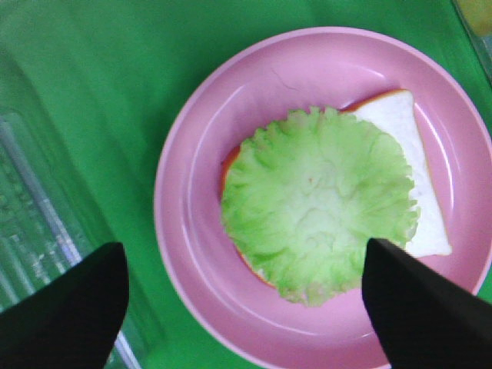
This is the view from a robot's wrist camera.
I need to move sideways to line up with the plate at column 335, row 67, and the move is 6.0 cm right.
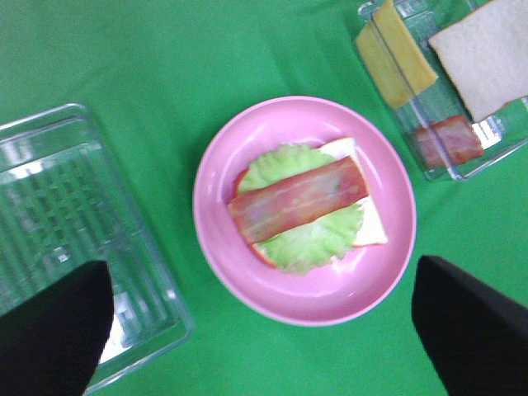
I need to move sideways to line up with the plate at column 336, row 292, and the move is 7.1 cm right.
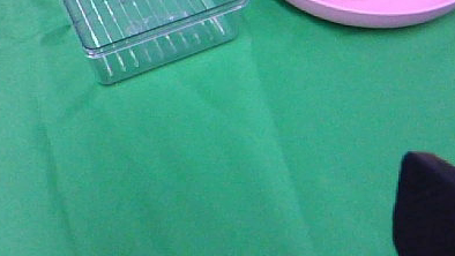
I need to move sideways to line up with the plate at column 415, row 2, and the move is 19.9 cm right.
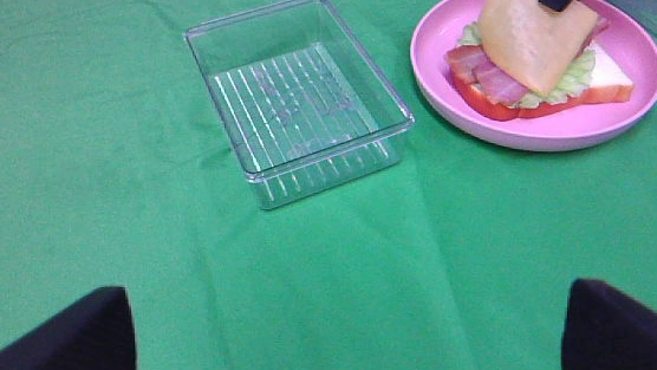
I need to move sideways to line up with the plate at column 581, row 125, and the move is 19.7 cm right.
